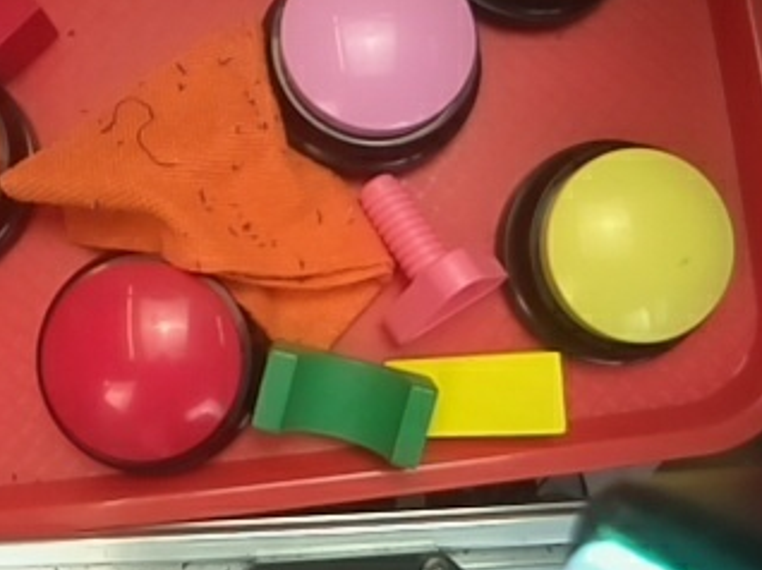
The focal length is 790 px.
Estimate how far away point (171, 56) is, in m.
0.311
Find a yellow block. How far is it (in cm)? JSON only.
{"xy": [494, 393], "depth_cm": 29.2}
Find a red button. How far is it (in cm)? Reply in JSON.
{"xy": [142, 358], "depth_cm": 27.0}
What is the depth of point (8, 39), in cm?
29.4
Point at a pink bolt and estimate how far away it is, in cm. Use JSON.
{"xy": [422, 257], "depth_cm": 28.5}
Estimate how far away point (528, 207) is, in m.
0.293
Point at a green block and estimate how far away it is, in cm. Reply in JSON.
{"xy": [348, 398], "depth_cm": 27.9}
